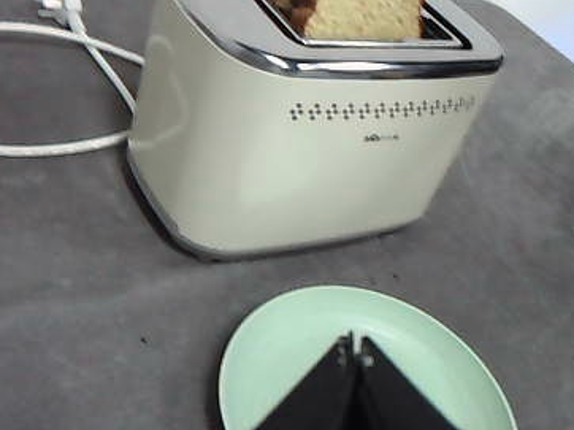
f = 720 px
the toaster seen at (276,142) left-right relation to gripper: left
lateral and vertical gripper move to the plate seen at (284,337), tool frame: 0.048 m left, 0.179 m down
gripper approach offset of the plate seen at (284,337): 0.317 m
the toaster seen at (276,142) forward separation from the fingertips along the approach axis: 0.331 m
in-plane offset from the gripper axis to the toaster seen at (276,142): 0.049 m left, 0.045 m down
